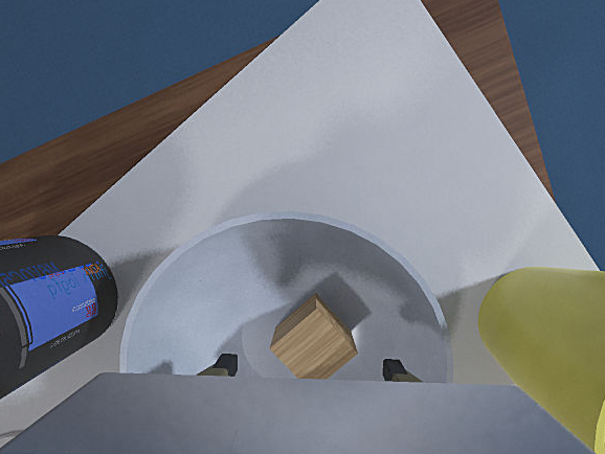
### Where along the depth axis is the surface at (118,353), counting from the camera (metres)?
0.217 meters

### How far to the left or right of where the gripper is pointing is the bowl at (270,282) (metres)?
0.023 meters left

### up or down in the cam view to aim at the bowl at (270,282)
Up

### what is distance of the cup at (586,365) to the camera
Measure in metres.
0.118 meters

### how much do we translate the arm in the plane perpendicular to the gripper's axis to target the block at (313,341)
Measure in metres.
0.001 meters right / 0.004 meters up

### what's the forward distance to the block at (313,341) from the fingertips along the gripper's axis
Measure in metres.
0.020 meters

